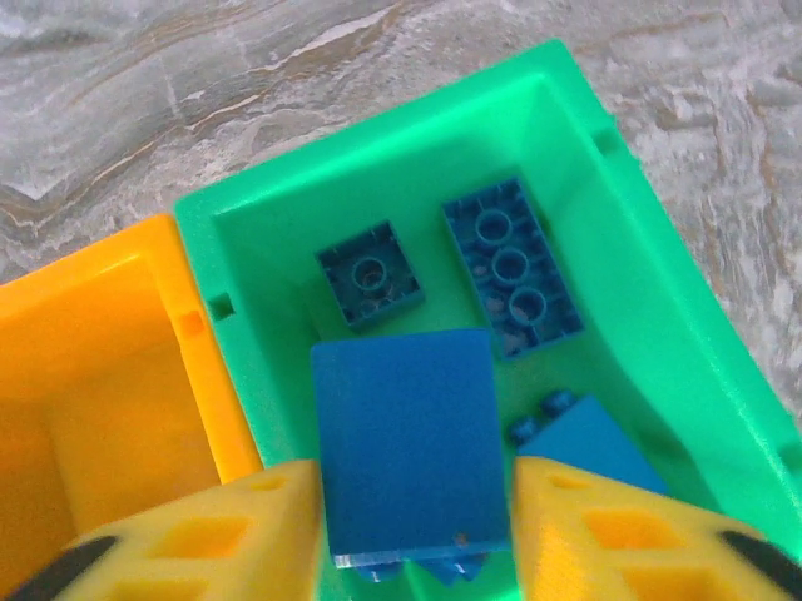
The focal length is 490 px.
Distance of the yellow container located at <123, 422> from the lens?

From where the picture was taken, the yellow container located at <123, 422> is about 20 cm away.

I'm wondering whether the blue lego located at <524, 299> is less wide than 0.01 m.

No

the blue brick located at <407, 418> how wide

The width of the blue brick located at <407, 418> is 3 cm.

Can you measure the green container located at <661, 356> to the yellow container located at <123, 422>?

As the crow flies, the green container located at <661, 356> to the yellow container located at <123, 422> is 20 cm.

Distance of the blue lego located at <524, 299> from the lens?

The camera sees the blue lego located at <524, 299> at a depth of 18 cm.

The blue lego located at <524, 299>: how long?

The real-world length of the blue lego located at <524, 299> comes to approximately 6 cm.

